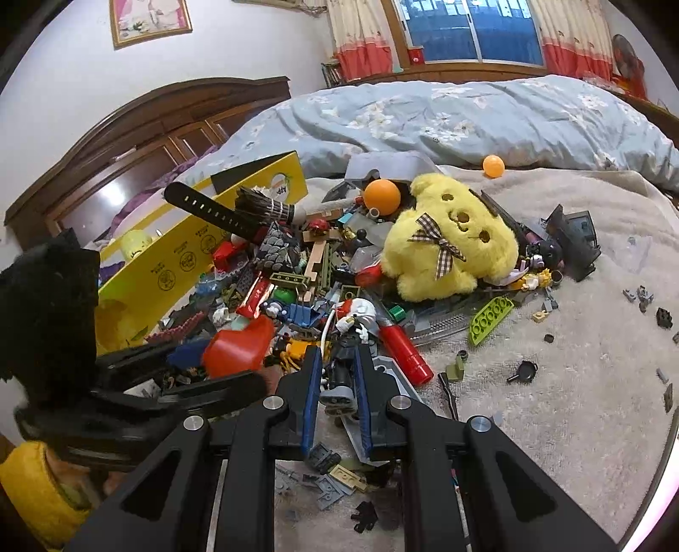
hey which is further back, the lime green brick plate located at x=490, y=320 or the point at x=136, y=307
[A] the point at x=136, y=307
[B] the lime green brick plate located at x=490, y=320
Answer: A
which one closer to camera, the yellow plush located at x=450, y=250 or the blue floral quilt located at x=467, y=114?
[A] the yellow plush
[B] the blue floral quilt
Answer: A
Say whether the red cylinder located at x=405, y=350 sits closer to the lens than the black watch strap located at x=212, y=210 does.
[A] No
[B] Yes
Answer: B
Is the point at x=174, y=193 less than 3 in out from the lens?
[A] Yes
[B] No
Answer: B
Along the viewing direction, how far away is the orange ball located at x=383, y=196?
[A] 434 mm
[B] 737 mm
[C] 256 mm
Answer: C
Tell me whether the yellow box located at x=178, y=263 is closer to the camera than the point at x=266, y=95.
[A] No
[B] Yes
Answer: B
